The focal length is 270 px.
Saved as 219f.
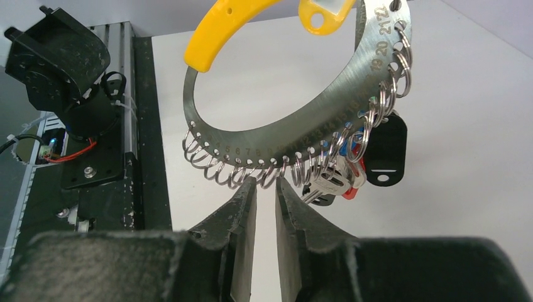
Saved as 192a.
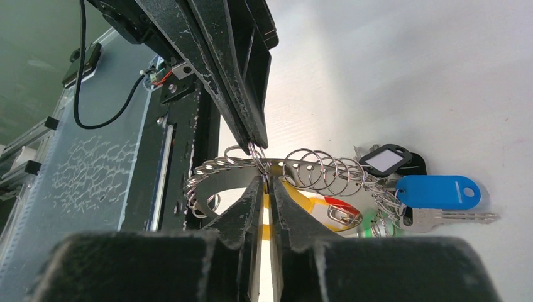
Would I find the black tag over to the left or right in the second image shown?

right

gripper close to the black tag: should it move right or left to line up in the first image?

right

